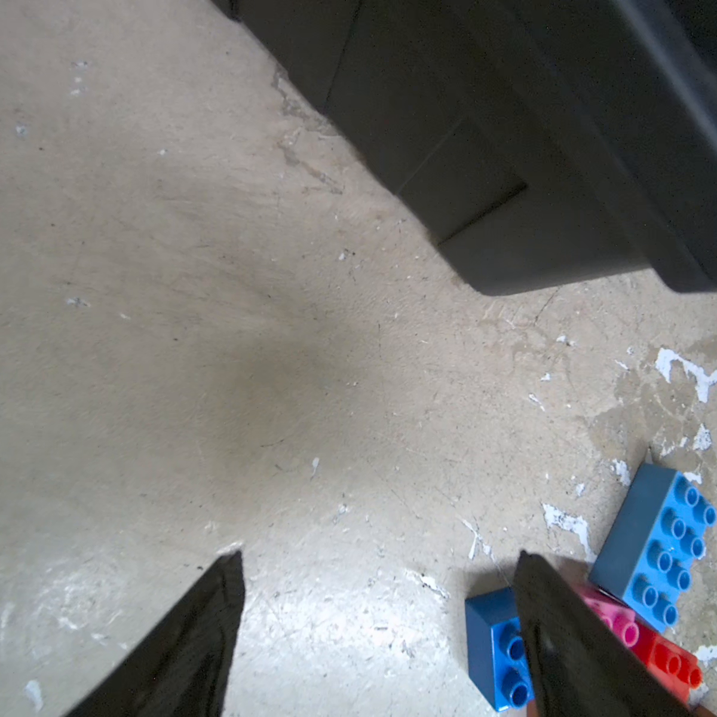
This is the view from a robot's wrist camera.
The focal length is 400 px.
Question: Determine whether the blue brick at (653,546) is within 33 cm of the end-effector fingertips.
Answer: Yep.

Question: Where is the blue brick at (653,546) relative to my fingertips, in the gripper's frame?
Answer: Right by 12.4 cm, then down by 7.0 cm, then forward by 6.5 cm.

